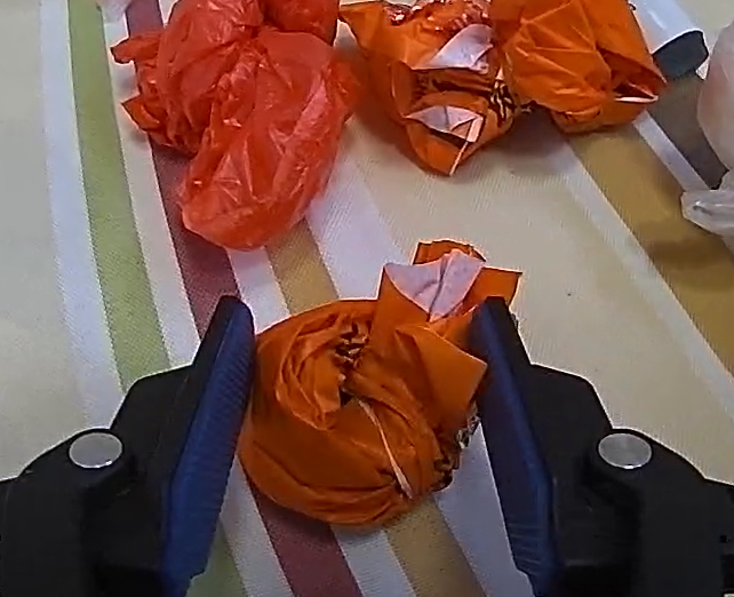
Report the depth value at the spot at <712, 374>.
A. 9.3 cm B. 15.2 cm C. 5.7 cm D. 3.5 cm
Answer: B.
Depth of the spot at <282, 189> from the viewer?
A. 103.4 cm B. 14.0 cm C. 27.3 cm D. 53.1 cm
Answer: B.
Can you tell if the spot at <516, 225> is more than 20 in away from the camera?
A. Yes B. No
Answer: B.
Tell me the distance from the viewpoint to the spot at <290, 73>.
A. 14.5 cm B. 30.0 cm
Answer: A.
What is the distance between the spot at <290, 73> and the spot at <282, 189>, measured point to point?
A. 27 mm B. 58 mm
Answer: A.
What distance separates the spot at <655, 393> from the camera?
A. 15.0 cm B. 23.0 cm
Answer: A.
